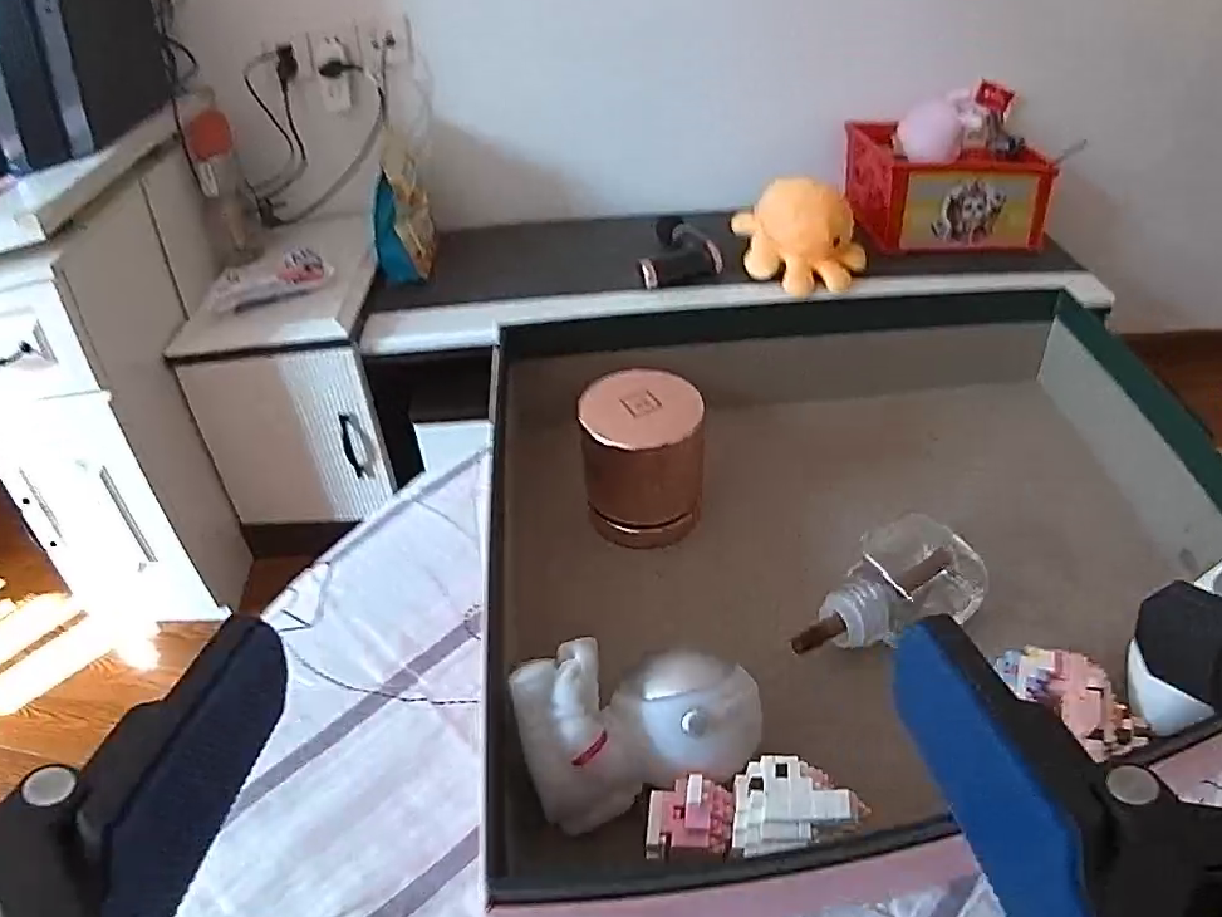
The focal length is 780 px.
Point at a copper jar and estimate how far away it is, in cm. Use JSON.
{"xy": [639, 418], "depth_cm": 28.1}
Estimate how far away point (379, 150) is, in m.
1.143
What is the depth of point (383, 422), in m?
1.140
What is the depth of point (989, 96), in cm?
121.6
